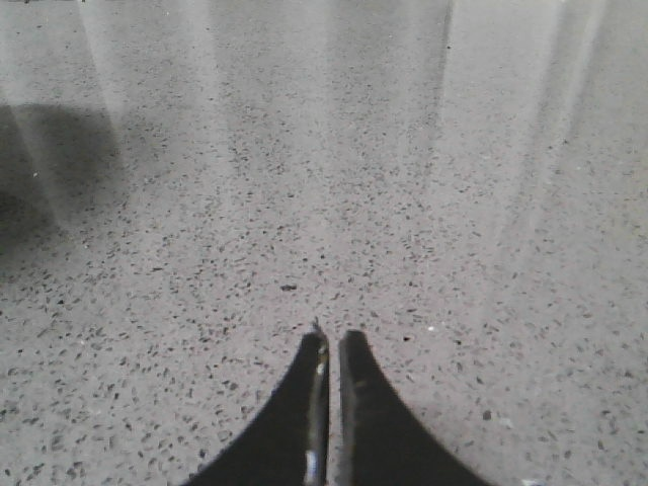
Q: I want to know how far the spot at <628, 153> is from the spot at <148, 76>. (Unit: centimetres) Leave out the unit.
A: 32.5
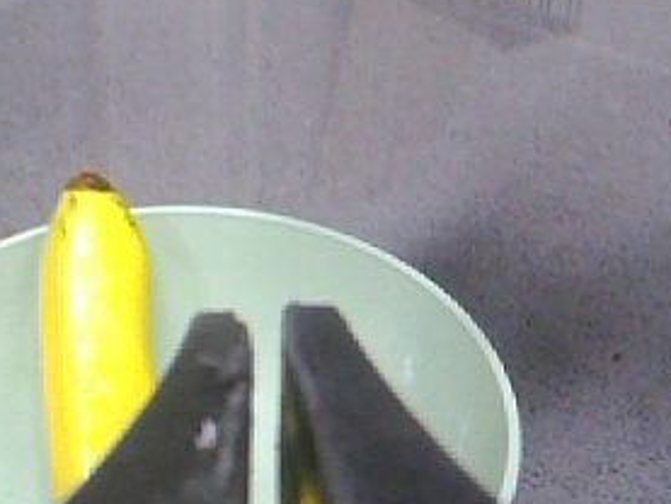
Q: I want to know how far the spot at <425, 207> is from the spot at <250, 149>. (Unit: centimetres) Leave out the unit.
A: 10.6
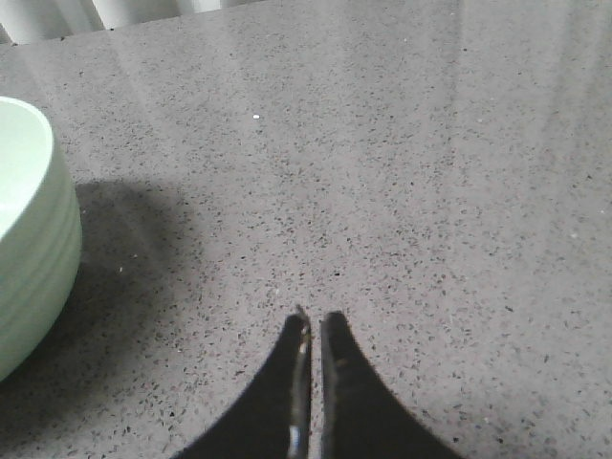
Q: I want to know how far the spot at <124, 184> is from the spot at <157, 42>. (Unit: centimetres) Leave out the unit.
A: 24.7
